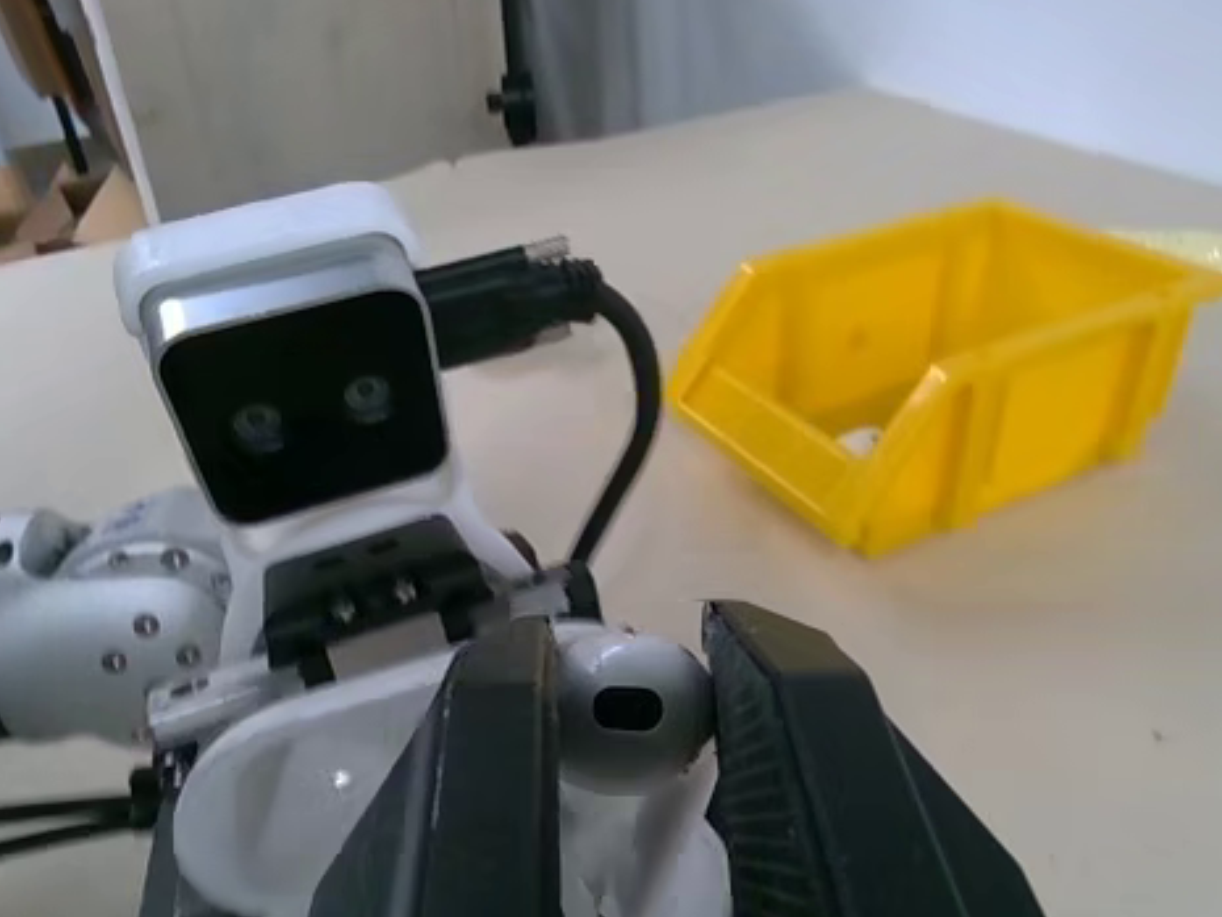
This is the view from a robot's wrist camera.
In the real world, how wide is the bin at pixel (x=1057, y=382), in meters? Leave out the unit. 0.178
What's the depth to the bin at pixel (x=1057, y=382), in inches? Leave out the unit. 14.3
